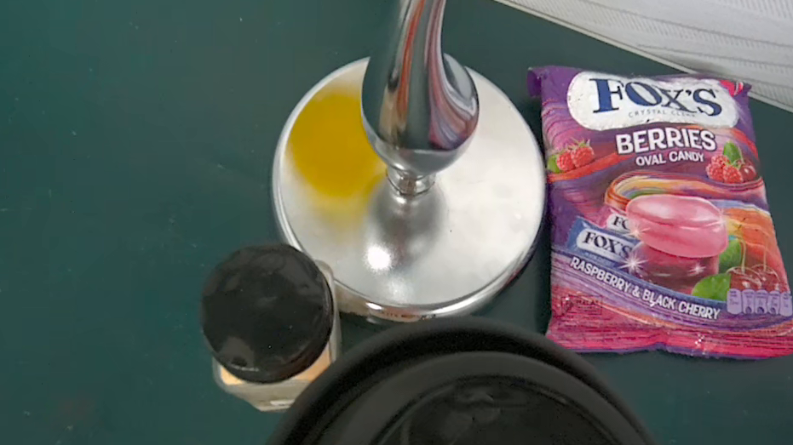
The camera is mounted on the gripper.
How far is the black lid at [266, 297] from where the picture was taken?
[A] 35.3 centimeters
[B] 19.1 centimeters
B

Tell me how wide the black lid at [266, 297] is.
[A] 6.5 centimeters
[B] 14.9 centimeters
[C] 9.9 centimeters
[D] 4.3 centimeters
D

